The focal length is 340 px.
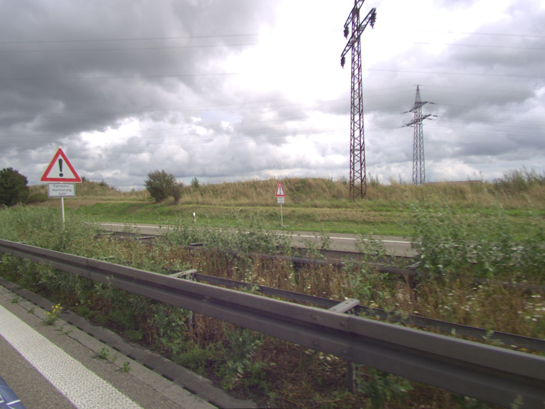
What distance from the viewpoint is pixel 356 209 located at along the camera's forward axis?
22.5 meters

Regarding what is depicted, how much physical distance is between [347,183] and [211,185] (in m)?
17.7

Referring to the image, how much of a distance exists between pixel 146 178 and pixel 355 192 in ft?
72.2

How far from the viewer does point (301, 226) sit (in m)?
21.4

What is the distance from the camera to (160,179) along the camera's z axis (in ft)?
117

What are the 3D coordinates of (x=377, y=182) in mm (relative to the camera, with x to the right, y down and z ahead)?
(8953, -1823, 29453)

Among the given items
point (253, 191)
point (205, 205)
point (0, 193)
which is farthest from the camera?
point (0, 193)

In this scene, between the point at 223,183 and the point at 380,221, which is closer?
the point at 380,221

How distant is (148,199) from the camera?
40750 millimetres

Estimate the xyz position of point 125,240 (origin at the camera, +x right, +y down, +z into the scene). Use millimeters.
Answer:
(-3374, 800, 7666)

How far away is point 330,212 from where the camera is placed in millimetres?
21853

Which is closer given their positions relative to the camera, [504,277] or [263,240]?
[504,277]

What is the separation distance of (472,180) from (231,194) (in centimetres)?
2207

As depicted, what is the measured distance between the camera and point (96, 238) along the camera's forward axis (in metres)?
8.70

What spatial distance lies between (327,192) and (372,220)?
11.4 meters

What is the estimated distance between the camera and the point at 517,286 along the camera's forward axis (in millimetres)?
3080

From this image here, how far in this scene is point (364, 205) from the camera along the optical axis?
23.7 metres

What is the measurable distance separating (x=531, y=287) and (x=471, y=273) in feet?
1.72

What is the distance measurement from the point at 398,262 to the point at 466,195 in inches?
900

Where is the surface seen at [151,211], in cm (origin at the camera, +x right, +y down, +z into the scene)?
(-1239, 66, 3415)

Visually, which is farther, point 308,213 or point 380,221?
point 308,213

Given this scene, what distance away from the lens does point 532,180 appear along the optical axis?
2148cm

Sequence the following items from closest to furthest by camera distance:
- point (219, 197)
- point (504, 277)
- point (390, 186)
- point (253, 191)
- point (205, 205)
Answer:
point (504, 277), point (390, 186), point (205, 205), point (253, 191), point (219, 197)
